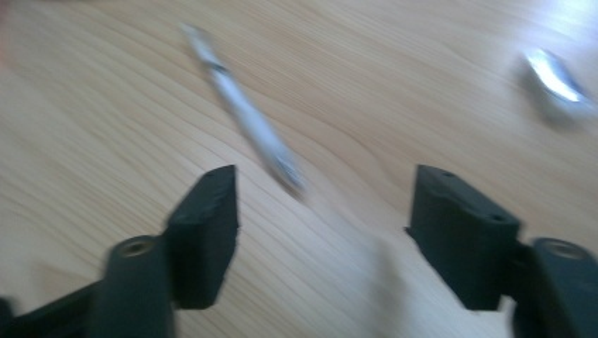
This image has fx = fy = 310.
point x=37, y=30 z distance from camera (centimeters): 22.5
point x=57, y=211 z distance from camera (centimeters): 14.5
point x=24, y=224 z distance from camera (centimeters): 14.2
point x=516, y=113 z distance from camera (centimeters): 16.5
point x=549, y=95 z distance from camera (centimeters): 16.1
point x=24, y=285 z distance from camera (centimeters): 12.7
